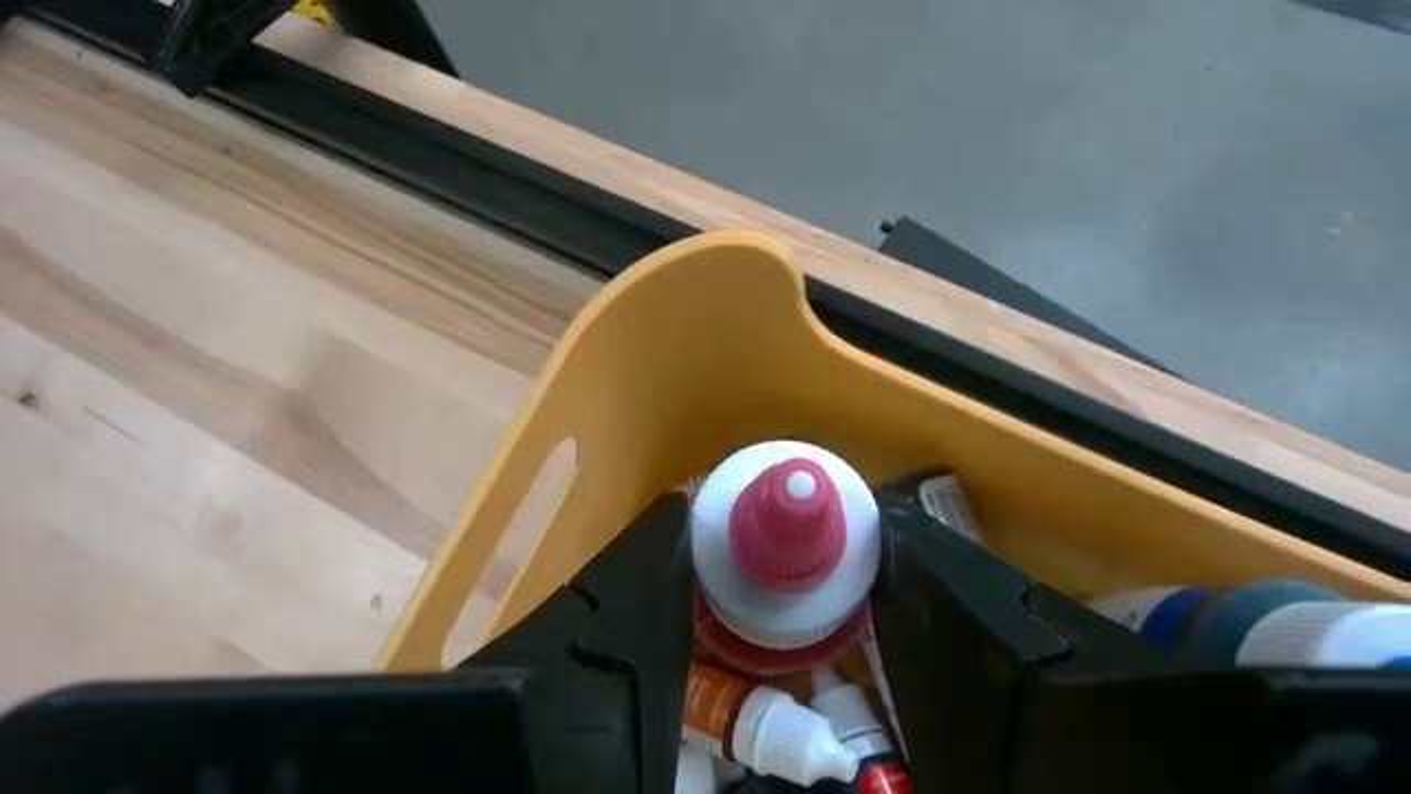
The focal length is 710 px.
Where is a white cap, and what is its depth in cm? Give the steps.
Location: (785, 742)
Opposite edges: (738, 723), (856, 757)
Apparent size = √((856 − 738)² + (757 − 723)²) = 123 px
Actual size ≈ 2.5 cm
Distance = focal length × actual size ÷ apparent size = 710 × 2.5 ÷ 123 = 14.4 cm
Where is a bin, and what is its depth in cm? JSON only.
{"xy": [697, 367], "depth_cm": 16.0}
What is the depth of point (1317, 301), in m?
1.01
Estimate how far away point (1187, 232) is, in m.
1.04
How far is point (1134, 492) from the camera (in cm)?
13.8
